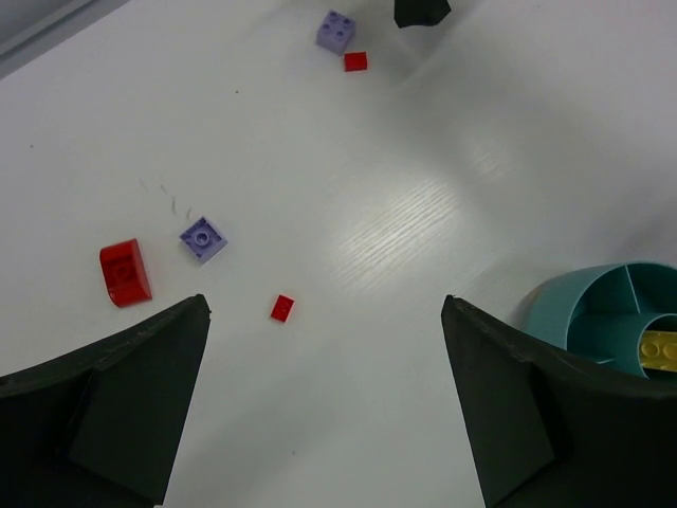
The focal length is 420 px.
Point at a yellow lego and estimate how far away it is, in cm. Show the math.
Pixel: (659, 344)
Edges: (657, 368), (659, 331)
Apparent size = sqrt((659 - 657)^2 + (368 - 331)^2) = 37 px
Real size: about 3.1 cm
Depth = focal length * real size / apparent size = 420 * 3.1 / 37 = 35.2 cm
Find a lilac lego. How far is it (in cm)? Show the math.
Pixel: (336, 31)
Edges: (322, 25), (350, 39)
Apparent size = sqrt((350 - 322)^2 + (39 - 25)^2) = 31 px
Real size: about 3.3 cm
Depth = focal length * real size / apparent size = 420 * 3.3 / 31 = 44.7 cm
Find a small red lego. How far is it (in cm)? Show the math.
Pixel: (123, 269)
Edges: (116, 244), (132, 304)
Apparent size = sqrt((132 - 116)^2 + (304 - 244)^2) = 62 px
Real size: about 5.9 cm
Depth = focal length * real size / apparent size = 420 * 5.9 / 62 = 40.0 cm
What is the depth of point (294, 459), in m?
0.403
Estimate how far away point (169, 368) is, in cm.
11.7
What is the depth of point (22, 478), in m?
0.067
